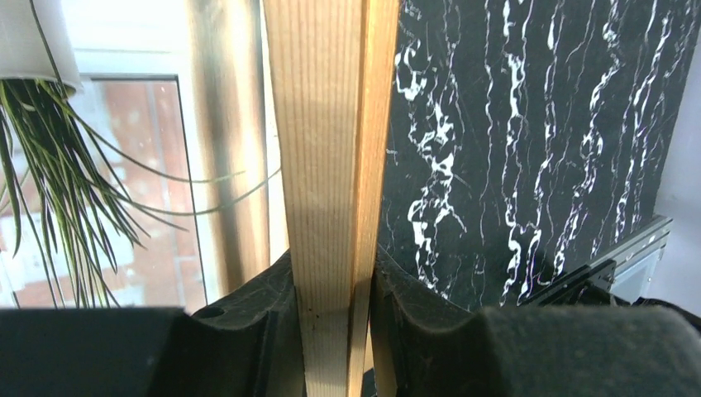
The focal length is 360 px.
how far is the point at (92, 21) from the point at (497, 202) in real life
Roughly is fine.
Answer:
About 15 inches.
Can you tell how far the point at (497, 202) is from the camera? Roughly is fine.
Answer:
Looks like 16 inches.
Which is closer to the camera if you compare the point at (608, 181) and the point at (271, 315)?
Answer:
The point at (271, 315) is closer.
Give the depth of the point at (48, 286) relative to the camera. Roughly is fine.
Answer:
It's 8 inches away.
